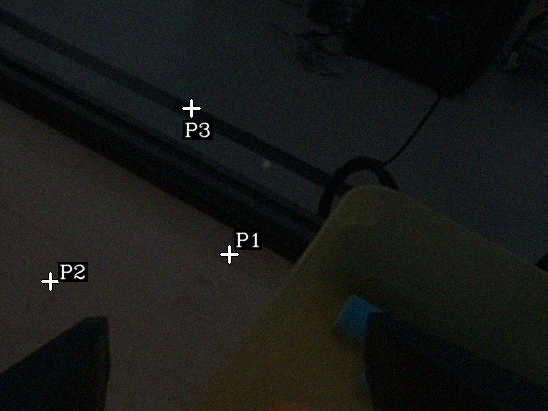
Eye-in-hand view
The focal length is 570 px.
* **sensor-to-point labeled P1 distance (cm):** 28.3
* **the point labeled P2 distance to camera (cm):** 24.1
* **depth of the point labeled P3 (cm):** 178.8
